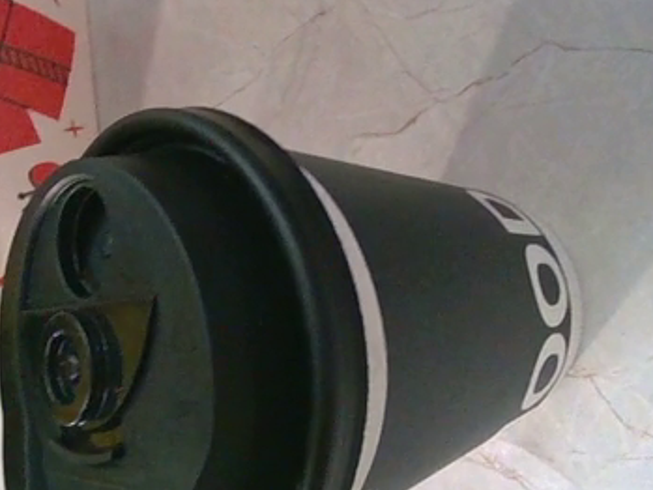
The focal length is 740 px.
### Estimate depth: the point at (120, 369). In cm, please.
10.7

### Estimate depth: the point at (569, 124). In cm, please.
19.0

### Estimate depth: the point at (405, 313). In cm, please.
11.8

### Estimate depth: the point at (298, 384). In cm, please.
10.4

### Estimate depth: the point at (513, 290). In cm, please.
15.3

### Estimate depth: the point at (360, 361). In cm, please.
10.6

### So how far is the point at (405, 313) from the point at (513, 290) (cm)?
4.4

